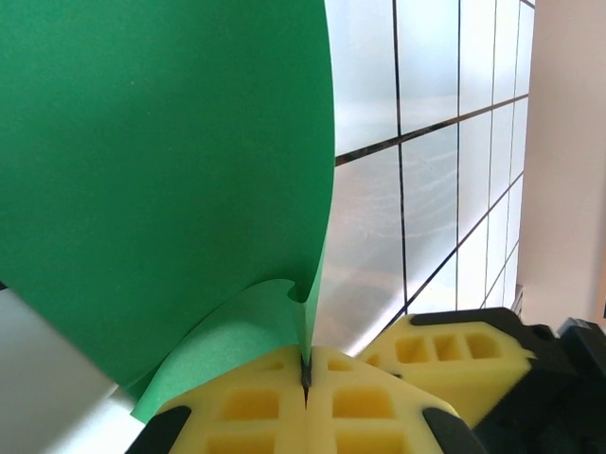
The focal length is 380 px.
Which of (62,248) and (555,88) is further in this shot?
(555,88)

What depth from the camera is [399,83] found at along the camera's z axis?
19.0 cm

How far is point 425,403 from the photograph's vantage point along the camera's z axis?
0.065 meters

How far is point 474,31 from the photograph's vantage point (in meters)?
0.278

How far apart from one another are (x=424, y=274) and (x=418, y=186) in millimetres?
62

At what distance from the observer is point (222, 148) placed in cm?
10.4

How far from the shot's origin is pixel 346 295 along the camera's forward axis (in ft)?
0.562

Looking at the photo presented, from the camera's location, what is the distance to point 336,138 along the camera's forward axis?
0.499 ft

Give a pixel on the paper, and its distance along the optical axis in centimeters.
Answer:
(162,170), 9.1 centimeters

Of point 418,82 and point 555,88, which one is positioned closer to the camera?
point 418,82

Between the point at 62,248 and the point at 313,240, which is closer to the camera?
the point at 62,248

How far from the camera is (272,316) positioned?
0.397 feet

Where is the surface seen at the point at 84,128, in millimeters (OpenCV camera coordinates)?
(-45, -21, 76)

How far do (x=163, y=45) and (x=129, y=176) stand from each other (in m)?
0.032

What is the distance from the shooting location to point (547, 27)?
482 mm

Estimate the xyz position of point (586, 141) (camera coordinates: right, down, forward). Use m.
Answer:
(0.385, -0.118, 0.499)

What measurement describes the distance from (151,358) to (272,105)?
0.081m

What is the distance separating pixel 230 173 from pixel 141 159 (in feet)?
0.088
